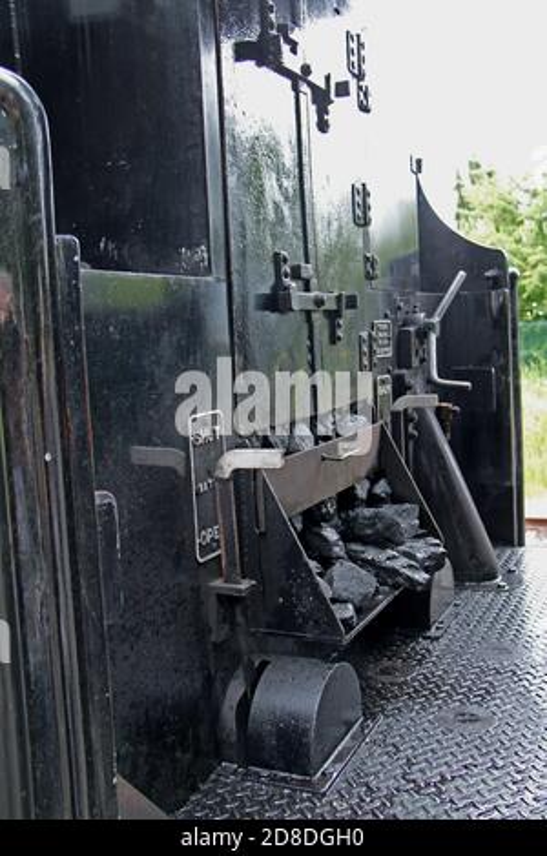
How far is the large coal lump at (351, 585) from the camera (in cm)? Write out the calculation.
Opposite edges: (326, 572), (373, 598)
Actual size ≈ 15.4 cm
Size in the image = sqrt((373 - 326)^2 + (598 - 572)^2) = 54 px
Focal length ≈ 920 px
Depth = focal length * actual size / size in the image = 920 * 15.4 / 54 = 262.4 cm
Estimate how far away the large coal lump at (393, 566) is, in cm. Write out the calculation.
Opposite edges: (348, 544), (427, 587)
Actual size ≈ 28.0 cm
Size in the image = sqrt((427 - 348)^2 + (587 - 544)^2) = 90 px
Depth = focal length * actual size / size in the image = 920 * 28.0 / 90 = 286.2 cm
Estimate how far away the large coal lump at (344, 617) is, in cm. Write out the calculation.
Opposite edges: (338, 601), (351, 629)
Actual size ≈ 8.2 cm
Size in the image = sqrt((351 - 338)^2 + (629 - 601)^2) = 31 px
Depth = focal length * actual size / size in the image = 920 * 8.2 / 31 = 243.4 cm
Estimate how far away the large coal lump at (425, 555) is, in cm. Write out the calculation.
Opposite edges: (407, 540), (443, 566)
Actual size ≈ 14.7 cm
Size in the image = sqrt((443 - 407)^2 + (566 - 540)^2) = 44 px
Depth = focal length * actual size / size in the image = 920 * 14.7 / 44 = 307.4 cm
